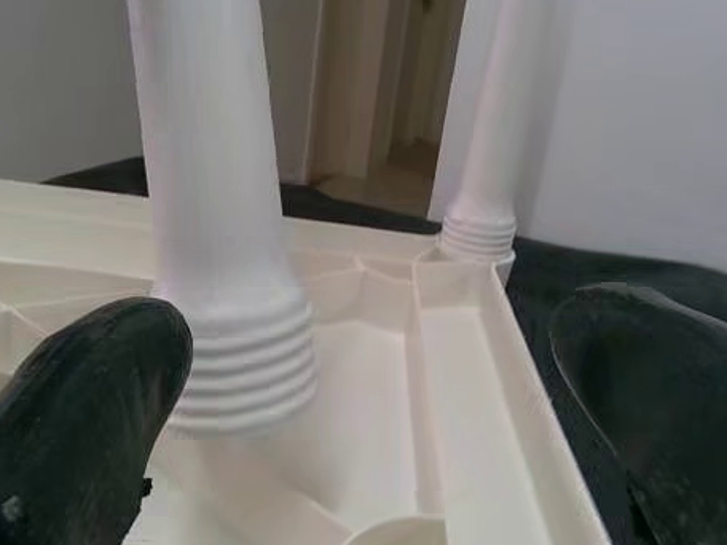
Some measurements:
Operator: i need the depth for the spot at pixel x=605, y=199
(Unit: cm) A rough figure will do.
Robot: 48 cm
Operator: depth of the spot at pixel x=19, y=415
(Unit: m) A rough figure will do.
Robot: 0.06 m
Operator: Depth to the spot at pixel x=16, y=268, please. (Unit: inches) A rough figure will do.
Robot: 12 in
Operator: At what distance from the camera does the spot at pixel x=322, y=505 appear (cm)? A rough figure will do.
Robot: 22 cm
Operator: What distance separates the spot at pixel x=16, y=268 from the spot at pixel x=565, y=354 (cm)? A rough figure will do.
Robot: 29 cm
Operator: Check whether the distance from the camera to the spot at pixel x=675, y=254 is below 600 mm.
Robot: yes
